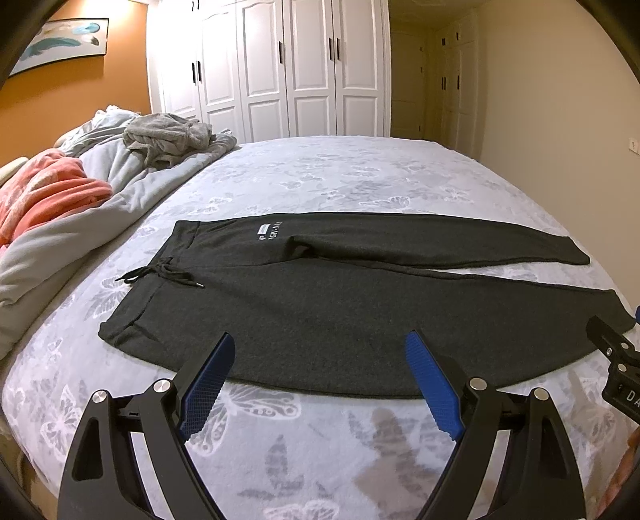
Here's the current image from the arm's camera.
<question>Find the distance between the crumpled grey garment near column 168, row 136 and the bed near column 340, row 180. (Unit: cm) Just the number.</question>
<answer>90.9</answer>
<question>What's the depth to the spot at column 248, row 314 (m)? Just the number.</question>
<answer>0.273</answer>
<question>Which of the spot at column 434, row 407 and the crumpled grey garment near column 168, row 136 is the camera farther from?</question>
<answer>crumpled grey garment near column 168, row 136</answer>
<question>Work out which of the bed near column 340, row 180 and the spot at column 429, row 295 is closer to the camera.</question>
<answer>spot at column 429, row 295</answer>
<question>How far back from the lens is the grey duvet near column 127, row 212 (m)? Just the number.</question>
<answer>0.518</answer>
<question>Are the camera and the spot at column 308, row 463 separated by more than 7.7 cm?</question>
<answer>yes</answer>
